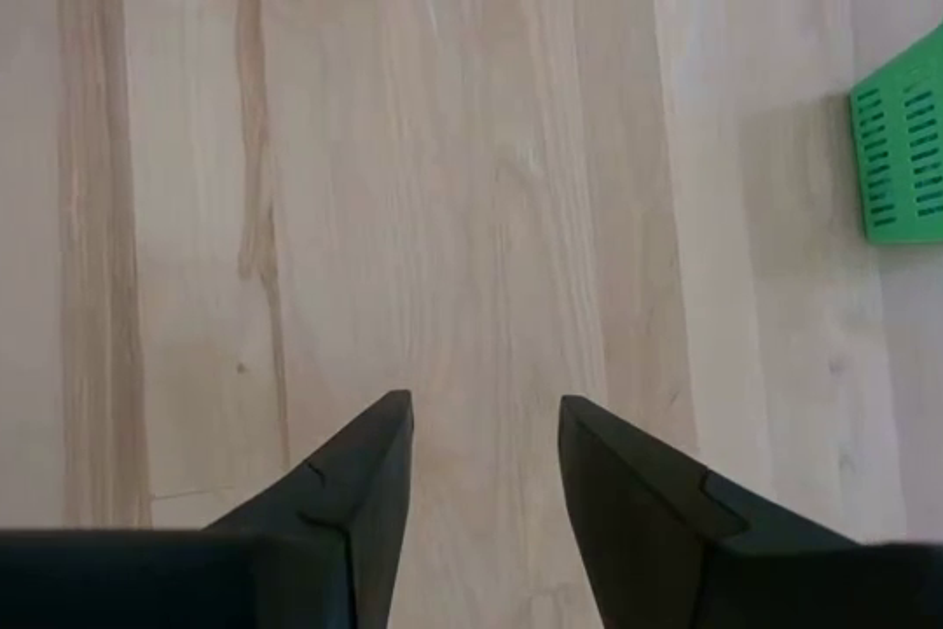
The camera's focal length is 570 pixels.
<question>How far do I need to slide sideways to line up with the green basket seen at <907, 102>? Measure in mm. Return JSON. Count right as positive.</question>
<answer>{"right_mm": 225}</answer>
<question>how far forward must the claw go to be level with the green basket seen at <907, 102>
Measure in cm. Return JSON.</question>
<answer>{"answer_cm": 20.8}</answer>
